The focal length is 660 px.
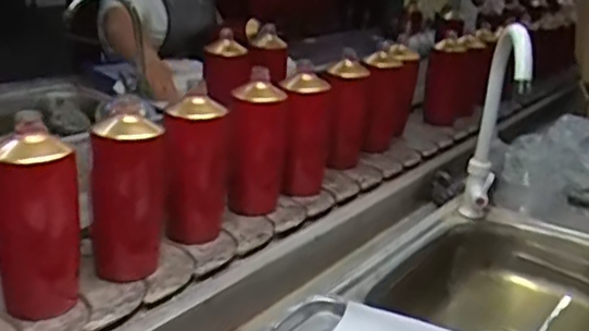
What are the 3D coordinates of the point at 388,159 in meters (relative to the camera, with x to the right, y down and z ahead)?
(0.158, -0.010, 1.110)

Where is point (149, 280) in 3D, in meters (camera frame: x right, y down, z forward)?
(-0.161, 0.127, 0.734)

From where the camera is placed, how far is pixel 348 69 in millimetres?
1024

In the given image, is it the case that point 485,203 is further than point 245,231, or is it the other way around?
point 485,203

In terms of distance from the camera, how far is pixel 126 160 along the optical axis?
70.6 cm

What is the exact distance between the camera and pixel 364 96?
1.068 m

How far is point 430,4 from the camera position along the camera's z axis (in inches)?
70.17

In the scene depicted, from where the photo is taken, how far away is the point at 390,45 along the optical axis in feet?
3.604

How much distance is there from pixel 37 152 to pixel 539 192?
72.6 cm

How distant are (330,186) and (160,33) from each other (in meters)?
0.948

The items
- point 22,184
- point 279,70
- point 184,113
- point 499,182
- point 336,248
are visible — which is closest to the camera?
point 22,184

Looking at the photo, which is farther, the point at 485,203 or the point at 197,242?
the point at 485,203

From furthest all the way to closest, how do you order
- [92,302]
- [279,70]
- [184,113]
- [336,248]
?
[279,70]
[336,248]
[184,113]
[92,302]

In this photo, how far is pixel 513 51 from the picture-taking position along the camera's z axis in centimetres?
72.9

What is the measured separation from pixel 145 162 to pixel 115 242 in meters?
0.098

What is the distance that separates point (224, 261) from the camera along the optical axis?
0.779m

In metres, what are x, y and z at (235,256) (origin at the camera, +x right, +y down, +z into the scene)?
(-0.071, 0.109, 0.794)

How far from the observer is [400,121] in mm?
1203

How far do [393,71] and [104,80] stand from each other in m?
0.736

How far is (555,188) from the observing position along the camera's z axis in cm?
101.0

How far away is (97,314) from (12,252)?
0.102 m

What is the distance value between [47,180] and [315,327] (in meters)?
0.309

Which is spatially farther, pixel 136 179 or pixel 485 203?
pixel 485 203
